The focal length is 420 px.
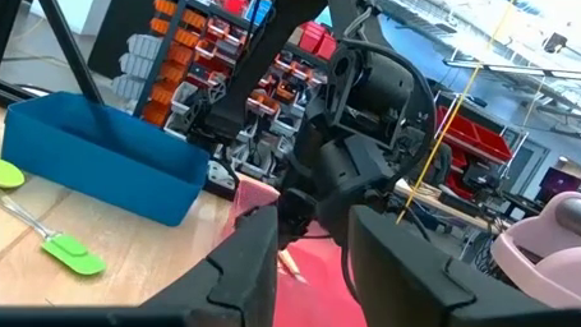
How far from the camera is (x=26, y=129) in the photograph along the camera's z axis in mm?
473

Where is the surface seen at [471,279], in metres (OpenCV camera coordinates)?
(0.029, 0.019, 0.069)

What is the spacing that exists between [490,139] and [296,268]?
3.583m

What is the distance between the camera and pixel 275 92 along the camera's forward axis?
2197mm

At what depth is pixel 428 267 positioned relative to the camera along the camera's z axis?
7.3 cm

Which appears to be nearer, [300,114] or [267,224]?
[267,224]

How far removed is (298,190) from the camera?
1.492 ft

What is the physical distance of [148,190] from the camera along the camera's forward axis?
513 millimetres

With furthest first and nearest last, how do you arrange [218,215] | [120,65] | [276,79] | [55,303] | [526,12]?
1. [526,12]
2. [120,65]
3. [276,79]
4. [218,215]
5. [55,303]

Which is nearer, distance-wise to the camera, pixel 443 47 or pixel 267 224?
pixel 267 224

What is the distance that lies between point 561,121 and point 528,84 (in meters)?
0.521

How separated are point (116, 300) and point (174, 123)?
1.955 m

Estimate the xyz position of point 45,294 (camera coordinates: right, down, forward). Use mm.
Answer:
(-201, 107, 333)

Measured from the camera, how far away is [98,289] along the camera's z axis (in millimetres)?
368

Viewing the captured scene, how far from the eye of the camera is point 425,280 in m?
0.068

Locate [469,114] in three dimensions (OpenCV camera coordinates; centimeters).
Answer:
(163.8, -45.3, 388.2)

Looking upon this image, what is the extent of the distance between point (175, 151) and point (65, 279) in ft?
1.107

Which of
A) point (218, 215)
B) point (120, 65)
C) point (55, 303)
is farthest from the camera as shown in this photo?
point (120, 65)

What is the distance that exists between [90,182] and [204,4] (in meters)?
1.976

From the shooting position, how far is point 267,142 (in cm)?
223.3

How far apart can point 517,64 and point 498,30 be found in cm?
42.3

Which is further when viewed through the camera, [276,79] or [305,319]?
[276,79]

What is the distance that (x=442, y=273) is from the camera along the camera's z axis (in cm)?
7.0
